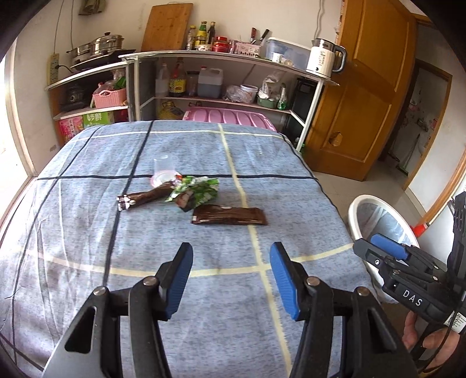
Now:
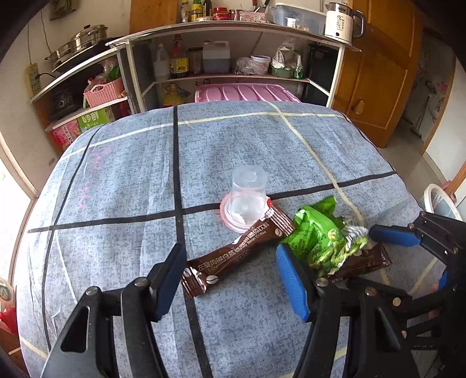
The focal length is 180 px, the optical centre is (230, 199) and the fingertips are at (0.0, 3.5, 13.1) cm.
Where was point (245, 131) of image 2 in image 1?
[188, 141]
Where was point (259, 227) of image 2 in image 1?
[164, 184]
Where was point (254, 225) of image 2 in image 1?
[163, 183]
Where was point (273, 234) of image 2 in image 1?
[170, 189]
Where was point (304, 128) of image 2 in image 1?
[234, 142]
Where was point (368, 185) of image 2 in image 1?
[267, 180]
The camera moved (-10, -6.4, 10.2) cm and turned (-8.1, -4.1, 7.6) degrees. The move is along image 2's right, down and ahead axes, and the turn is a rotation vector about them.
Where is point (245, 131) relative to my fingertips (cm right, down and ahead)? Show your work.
Match in image 1: (188, 141)
Lens distortion: too large to triangulate
Depth by eye ≈ 23.1 cm
Right of the camera ≈ 2.0 cm
Down from the camera ≈ -9.3 cm
Offset = (right, down, depth) - fingertips = (2.0, -9.3, 23.1) - (0.0, 3.5, 13.1) = (2.0, -12.8, 10.0) cm
Would the fingertips close on that exact spot? no
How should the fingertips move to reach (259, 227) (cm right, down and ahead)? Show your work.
Match in image 1: (164, 184)
Lens distortion: too large to triangulate
Depth by eye ≈ 13.4 cm
Right of the camera = (x - centre x) × depth / focal length = (259 - 230) × 13.4 / 180 = 2.2 cm
Down from the camera = (y - centre y) × depth / focal length = (227 - 199) × 13.4 / 180 = 2.1 cm
Offset = (right, down, depth) - fingertips = (2.2, 2.1, 13.4) - (0.0, 3.5, 13.1) = (2.2, -1.4, 0.3) cm
Would the fingertips close on that exact spot? maybe
